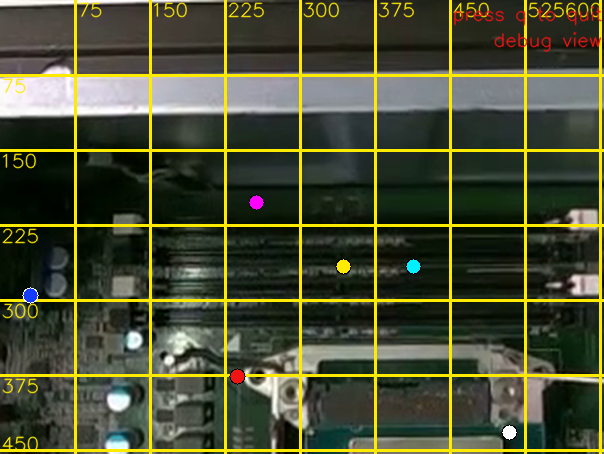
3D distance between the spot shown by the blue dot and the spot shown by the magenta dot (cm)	8
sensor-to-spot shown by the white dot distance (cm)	16
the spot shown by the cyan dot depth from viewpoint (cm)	27
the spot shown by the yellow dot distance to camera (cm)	28
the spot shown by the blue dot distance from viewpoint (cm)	29
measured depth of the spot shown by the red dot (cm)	28
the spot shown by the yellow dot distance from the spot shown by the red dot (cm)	5
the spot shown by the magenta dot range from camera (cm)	28
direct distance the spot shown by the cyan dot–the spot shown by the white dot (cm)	12
